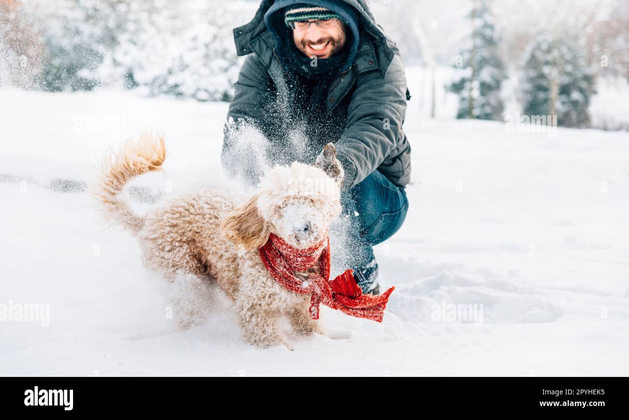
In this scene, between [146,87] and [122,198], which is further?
[146,87]

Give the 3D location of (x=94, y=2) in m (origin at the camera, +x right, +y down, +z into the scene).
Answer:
(-5.45, -5.14, 12.66)

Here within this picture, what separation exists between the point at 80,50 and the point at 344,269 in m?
12.0

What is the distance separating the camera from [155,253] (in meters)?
2.60

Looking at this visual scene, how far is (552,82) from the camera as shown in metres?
18.4

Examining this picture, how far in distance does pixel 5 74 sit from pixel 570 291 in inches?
338

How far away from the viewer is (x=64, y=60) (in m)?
12.3

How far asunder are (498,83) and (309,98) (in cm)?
1823

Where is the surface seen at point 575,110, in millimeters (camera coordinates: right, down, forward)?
(9221, -3512, 18047)

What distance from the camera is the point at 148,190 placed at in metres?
5.04

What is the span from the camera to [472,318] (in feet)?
10.1

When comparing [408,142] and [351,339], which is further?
[408,142]

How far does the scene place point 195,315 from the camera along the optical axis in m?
2.62

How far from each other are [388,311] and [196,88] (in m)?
11.7

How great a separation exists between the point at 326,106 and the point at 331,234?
79 cm

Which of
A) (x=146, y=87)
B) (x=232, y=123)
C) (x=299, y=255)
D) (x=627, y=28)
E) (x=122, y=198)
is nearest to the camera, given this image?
(x=299, y=255)

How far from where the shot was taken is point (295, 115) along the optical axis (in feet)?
10.6

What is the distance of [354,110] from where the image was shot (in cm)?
289

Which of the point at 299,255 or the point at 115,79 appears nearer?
the point at 299,255

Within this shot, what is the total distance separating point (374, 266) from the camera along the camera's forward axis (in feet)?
10.9

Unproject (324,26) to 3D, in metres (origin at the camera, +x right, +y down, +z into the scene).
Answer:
(0.06, -1.05, 2.92)

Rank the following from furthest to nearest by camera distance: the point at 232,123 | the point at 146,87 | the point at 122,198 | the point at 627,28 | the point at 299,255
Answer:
1. the point at 627,28
2. the point at 146,87
3. the point at 232,123
4. the point at 122,198
5. the point at 299,255

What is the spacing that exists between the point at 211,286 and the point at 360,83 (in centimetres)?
143
